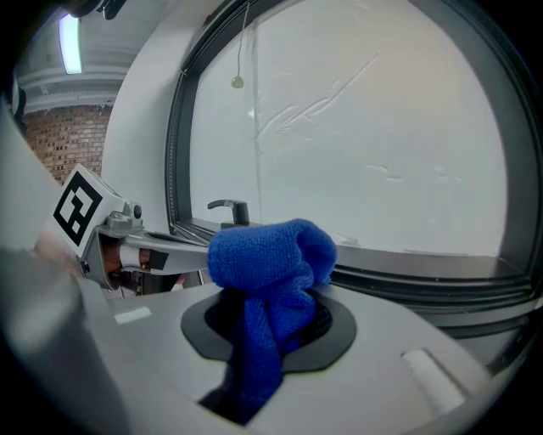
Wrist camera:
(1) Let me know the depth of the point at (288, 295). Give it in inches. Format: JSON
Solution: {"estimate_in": 2.5}
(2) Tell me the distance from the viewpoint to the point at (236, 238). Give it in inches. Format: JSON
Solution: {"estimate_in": 2.7}
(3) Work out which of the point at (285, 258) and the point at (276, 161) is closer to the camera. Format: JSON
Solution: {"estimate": "point at (285, 258)"}
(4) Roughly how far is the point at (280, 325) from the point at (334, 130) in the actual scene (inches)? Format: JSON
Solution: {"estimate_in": 8.2}
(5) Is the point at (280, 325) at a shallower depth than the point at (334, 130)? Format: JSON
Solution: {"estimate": true}
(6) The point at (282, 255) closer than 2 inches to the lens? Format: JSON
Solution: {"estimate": false}
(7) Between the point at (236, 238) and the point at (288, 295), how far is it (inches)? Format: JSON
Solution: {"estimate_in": 1.7}
